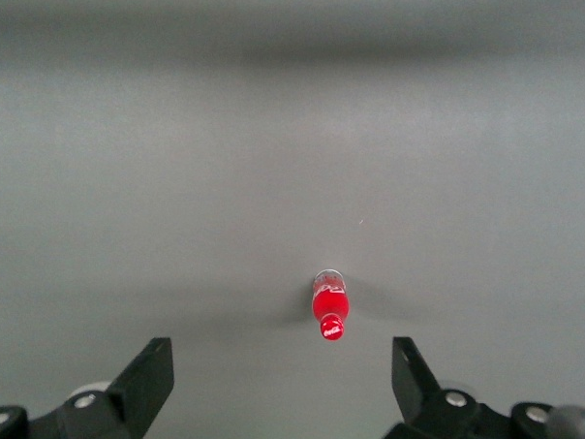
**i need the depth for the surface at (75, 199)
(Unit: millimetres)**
641

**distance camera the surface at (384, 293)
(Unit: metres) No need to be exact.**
0.64

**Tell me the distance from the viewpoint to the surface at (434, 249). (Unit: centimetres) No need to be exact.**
62

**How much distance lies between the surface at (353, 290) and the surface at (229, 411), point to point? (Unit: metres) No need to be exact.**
0.31

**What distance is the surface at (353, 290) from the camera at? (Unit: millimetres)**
646

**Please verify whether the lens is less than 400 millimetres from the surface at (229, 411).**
no

